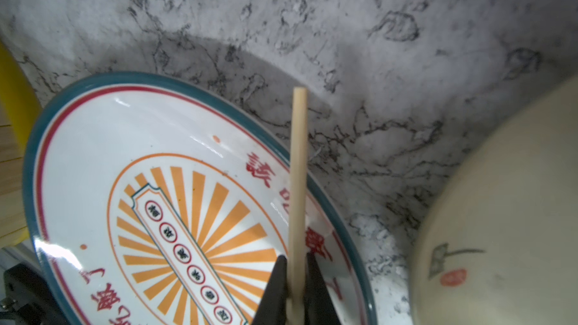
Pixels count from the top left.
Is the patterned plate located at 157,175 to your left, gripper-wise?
yes
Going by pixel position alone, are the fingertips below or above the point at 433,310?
above
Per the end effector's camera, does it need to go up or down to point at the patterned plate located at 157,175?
up
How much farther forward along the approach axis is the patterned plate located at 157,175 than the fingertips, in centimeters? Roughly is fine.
3 cm
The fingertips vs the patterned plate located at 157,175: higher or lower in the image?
lower
